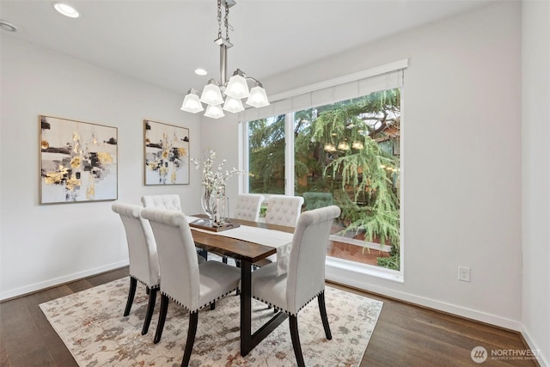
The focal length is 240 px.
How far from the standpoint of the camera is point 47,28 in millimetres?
2273

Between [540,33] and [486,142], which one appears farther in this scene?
[486,142]

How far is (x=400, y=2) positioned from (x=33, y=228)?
4.19 m

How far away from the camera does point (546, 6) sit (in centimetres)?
148

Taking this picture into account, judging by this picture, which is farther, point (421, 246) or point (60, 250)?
point (60, 250)

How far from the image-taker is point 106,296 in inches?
95.4

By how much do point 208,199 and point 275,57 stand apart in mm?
1851

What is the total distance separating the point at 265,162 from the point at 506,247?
2.76 m

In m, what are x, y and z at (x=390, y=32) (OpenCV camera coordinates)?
(1.14, -1.49, 2.35)

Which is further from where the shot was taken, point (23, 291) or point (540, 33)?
point (23, 291)

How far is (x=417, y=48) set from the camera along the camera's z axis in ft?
7.48

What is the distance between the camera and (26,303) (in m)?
2.31

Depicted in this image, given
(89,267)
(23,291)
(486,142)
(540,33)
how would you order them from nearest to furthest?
(540,33) < (486,142) < (23,291) < (89,267)

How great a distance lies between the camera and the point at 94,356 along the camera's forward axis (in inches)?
63.8

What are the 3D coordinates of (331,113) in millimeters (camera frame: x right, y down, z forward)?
(706, -873, 2982)

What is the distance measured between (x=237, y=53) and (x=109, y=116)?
6.28 ft

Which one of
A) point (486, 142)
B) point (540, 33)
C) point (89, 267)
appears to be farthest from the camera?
point (89, 267)

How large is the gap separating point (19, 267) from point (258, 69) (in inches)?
137

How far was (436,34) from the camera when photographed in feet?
7.16

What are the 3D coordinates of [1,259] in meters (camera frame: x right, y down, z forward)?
(-2.75, 0.76, 2.39)

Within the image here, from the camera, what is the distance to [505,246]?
1.92 metres

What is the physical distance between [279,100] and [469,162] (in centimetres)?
222

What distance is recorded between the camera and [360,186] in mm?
2773
